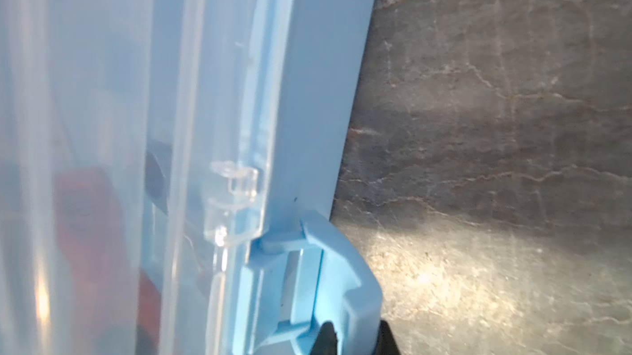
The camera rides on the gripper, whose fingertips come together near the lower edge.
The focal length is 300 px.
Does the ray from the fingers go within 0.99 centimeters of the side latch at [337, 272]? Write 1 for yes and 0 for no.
0
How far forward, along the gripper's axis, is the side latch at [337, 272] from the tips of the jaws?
6 millimeters
